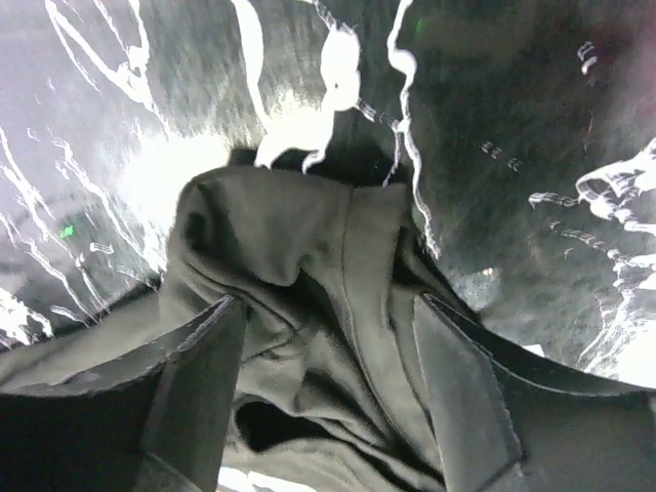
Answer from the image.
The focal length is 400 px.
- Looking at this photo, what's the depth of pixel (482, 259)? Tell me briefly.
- 138 mm, roughly.
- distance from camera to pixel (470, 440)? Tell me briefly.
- Estimated at 88 mm.
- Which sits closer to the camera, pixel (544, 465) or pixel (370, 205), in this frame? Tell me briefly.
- Pixel (544, 465) sits closer.
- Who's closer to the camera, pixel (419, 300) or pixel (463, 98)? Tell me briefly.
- Pixel (463, 98) is closest.
